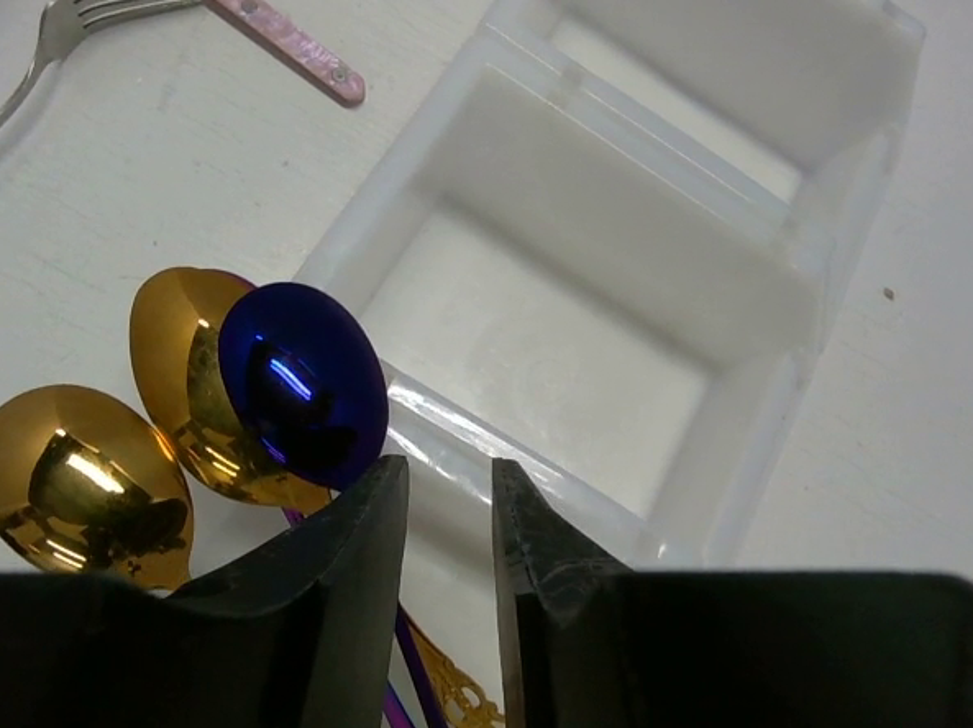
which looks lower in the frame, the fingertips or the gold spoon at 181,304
the fingertips
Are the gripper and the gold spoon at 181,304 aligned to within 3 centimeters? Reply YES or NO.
NO
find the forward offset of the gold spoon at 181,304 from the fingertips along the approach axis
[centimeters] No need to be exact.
4 centimeters
